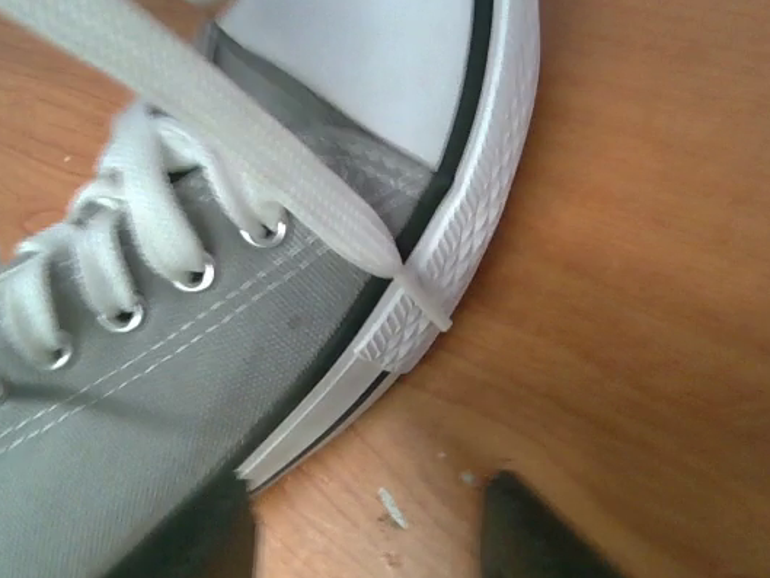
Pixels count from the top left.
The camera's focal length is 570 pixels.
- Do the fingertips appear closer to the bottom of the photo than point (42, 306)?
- yes
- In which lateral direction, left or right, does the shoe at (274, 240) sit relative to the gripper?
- left
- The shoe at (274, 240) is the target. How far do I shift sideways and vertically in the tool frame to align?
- 0.7 in left, then 1.4 in up
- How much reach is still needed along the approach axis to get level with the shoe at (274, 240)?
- ~1.2 in
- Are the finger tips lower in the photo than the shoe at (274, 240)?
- yes
